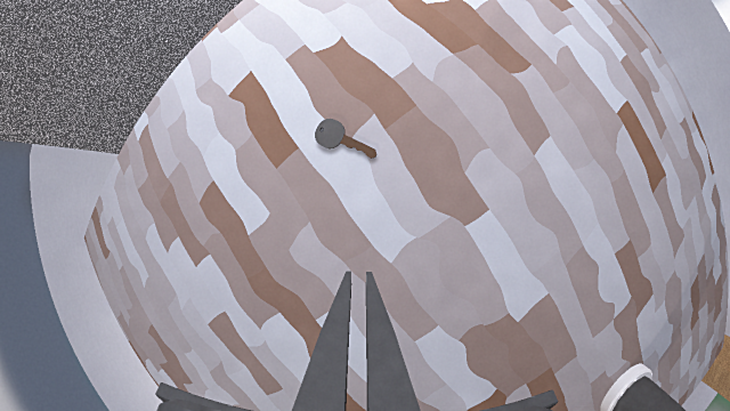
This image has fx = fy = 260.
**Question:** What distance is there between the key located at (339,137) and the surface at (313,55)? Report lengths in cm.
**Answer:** 9.0 cm

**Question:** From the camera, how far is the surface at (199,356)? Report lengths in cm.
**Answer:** 25.3 cm

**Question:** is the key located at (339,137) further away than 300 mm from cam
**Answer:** no

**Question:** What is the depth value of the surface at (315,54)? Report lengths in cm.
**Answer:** 21.8 cm

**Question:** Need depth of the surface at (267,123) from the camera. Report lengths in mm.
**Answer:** 226 mm

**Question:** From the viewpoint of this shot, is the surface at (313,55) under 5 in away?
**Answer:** no

